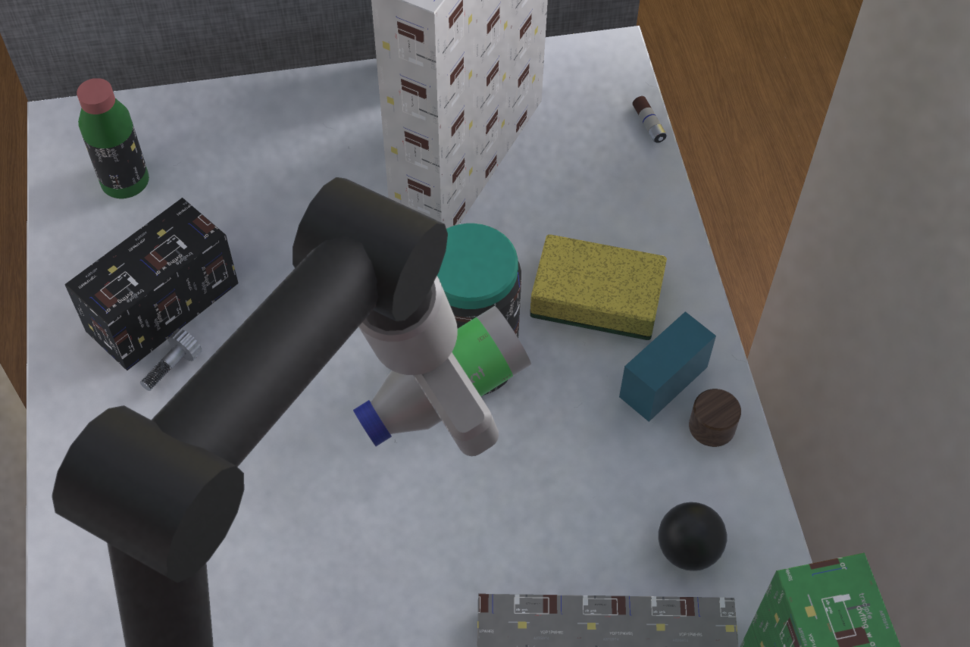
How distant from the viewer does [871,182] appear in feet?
4.93

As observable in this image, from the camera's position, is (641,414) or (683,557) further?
(641,414)

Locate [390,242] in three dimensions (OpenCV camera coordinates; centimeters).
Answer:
(-4.8, -4.2, 70.4)

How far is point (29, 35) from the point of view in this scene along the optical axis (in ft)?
4.36

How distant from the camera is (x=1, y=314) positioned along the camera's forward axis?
7.115ft

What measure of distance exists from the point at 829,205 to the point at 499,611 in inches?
31.76

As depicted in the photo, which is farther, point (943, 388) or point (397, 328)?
point (943, 388)

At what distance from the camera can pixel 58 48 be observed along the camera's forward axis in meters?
1.35

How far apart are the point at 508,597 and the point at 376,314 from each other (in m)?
0.35

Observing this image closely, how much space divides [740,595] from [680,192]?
15.65 inches

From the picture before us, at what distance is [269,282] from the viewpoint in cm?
123.6

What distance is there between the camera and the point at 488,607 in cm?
103.3

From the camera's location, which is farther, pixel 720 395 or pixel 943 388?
pixel 943 388

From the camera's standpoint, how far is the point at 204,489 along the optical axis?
59.2 centimetres

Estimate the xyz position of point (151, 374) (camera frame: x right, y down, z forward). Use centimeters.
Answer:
(-28.1, 4.3, 116.1)

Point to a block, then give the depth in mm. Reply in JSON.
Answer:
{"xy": [667, 366], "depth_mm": 1131}

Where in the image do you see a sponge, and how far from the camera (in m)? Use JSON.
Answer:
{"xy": [598, 286], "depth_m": 1.194}

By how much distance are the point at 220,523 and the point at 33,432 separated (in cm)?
58.7

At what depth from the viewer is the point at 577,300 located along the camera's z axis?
118.7cm
